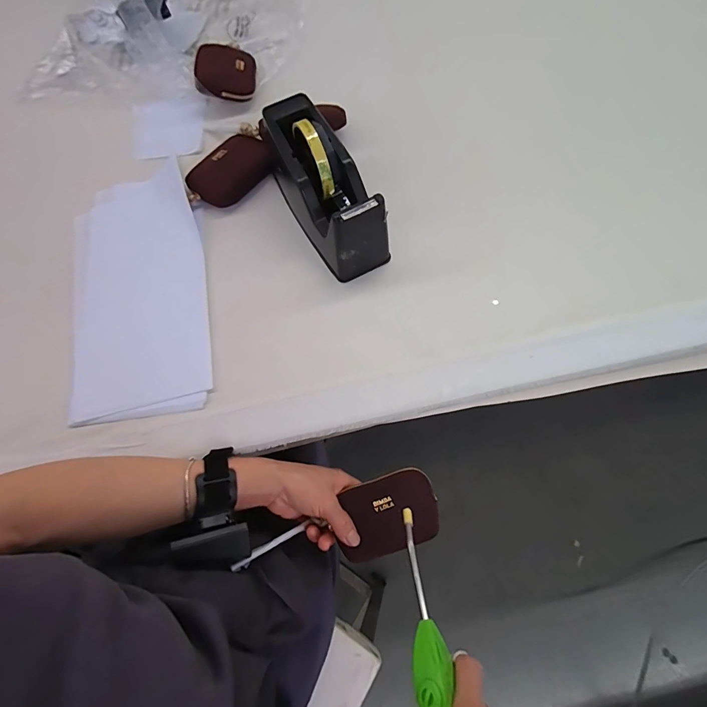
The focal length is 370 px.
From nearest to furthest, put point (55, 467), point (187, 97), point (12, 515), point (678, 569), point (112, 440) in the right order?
point (12, 515)
point (55, 467)
point (112, 440)
point (187, 97)
point (678, 569)

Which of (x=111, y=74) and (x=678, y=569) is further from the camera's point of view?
(x=678, y=569)

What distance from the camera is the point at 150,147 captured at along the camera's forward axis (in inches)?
23.35

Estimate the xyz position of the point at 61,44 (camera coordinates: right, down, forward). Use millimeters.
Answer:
(-462, -489, 584)

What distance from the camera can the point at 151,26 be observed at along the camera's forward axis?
1.720ft

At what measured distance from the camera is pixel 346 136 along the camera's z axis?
1.637 feet

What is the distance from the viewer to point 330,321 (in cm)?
43.1

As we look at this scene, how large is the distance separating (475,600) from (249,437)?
38.17 inches

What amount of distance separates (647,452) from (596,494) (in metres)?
0.19

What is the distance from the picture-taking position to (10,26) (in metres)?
0.88

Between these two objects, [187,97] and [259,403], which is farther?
[187,97]

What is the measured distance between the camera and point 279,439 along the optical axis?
0.37 meters

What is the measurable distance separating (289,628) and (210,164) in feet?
1.76

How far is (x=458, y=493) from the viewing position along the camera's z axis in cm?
100.8

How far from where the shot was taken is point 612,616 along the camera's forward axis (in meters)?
0.90

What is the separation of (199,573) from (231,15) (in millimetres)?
812

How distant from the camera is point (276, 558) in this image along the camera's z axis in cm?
39.2

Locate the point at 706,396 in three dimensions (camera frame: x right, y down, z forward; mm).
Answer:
(963, 118, 1007)

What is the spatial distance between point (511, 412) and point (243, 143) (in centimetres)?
88.3

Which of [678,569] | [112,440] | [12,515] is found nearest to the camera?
[12,515]

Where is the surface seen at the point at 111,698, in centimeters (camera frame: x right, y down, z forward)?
(-11.6, 16.5, 17.6)

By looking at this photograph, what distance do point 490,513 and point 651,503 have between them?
16.44 inches

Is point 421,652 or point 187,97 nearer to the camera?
point 421,652
